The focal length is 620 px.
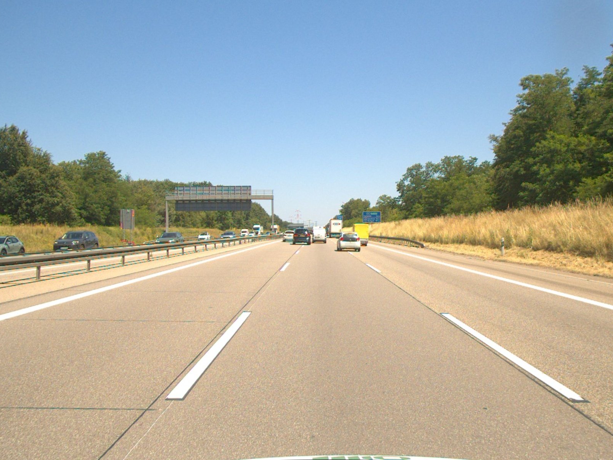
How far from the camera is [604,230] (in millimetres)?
26345

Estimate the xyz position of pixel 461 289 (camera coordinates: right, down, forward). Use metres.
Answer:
(4.04, 1.49, 16.05)

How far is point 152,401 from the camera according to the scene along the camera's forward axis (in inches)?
217

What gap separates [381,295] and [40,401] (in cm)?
999

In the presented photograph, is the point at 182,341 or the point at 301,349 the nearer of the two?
the point at 301,349

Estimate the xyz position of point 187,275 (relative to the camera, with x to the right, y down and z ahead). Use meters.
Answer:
(-3.86, 1.42, 20.21)

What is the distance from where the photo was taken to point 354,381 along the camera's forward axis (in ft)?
20.5

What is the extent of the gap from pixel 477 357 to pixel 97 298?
888 centimetres

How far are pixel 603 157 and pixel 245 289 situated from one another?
45.7m

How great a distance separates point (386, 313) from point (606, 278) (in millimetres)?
12138

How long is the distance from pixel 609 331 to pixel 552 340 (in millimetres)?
1469

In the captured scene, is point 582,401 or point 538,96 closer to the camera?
point 582,401

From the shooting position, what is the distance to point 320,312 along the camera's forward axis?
11370mm

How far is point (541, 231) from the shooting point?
1354 inches

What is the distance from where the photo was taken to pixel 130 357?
7.34 metres

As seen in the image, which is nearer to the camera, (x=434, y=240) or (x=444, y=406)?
(x=444, y=406)

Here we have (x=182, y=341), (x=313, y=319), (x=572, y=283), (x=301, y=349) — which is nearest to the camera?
(x=301, y=349)

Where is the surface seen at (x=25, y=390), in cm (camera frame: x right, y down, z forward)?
(-260, 141, 583)

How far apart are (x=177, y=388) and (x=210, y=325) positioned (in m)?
3.69

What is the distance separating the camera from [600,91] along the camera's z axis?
63897 millimetres

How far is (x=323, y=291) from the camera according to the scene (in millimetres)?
15337

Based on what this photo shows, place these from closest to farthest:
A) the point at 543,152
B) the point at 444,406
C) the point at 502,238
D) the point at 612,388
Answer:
the point at 444,406, the point at 612,388, the point at 502,238, the point at 543,152

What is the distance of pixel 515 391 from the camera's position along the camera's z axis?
5818 mm
